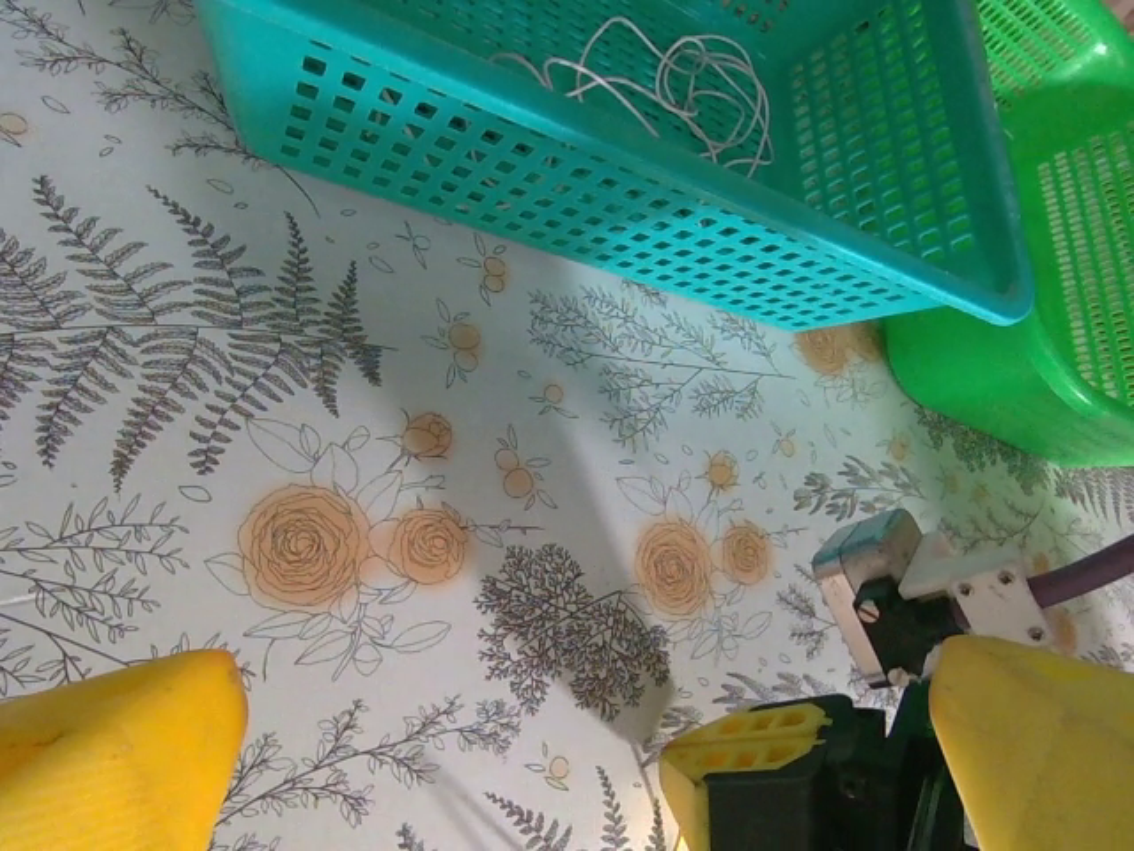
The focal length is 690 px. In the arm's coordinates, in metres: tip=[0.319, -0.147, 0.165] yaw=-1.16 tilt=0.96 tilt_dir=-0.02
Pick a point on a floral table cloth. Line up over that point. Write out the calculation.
Floral table cloth: at (493, 500)
Going straight down, the gripper lands at: (341, 695)
Error right in the image ≈ 0.047 m
Error up in the image ≈ 0.069 m
Image right, in the arm's axes = (cos(yaw), sin(yaw)) = (cos(-1.16), sin(-1.16)) = (0.399, -0.917)
Image up, in the arm's axes = (-sin(yaw), cos(yaw)) = (0.917, 0.399)
Move = error right × image right + error up × image up = 0.047 × (0.399, -0.917) + 0.069 × (0.917, 0.399) = (0.082, -0.016) m
Target = tip + move = (0.319, -0.147) + (0.082, -0.016) = (0.401, -0.163) m
Length of the move = √(0.082² + (-0.016)²) = 0.084 m
Lined up before moving (within 0.02 m)? 0.084 ≥ 0.02, so no
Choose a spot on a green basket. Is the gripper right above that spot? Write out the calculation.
Green basket: at (1046, 382)
Going straight down, the gripper lands at: (341, 695)
Error right in the image ≈ 0.289 m
Error up in the image ≈ 0.136 m
Image right, in the arm's axes = (cos(yaw), sin(yaw)) = (cos(-1.16), sin(-1.16)) = (0.399, -0.917)
Image up, in the arm's axes = (-sin(yaw), cos(yaw)) = (0.917, 0.399)
Move = error right × image right + error up × image up = 0.289 × (0.399, -0.917) + 0.136 × (0.917, 0.399) = (0.240, -0.211) m
Target = tip + move = (0.319, -0.147) + (0.240, -0.211) = (0.559, -0.358) m
Length of the move = √(0.240² + (-0.211)²) = 0.320 m
Lined up (within 0.02 m)? 0.320 ≥ 0.02, so no
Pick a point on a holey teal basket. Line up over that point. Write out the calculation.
Holey teal basket: at (879, 213)
Going straight down, the gripper lands at: (341, 695)
Error right in the image ≈ 0.230 m
Error up in the image ≈ 0.229 m
Image right, in the arm's axes = (cos(yaw), sin(yaw)) = (cos(-1.16), sin(-1.16)) = (0.399, -0.917)
Image up, in the arm's axes = (-sin(yaw), cos(yaw)) = (0.917, 0.399)
Move = error right × image right + error up × image up = 0.230 × (0.399, -0.917) + 0.229 × (0.917, 0.399) = (0.302, -0.120) m
Target = tip + move = (0.319, -0.147) + (0.302, -0.120) = (0.621, -0.267) m
Length of the move = √(0.302² + (-0.120)²) = 0.325 m
Lined up before moving (within 0.02 m)? 0.325 ≥ 0.02, so no
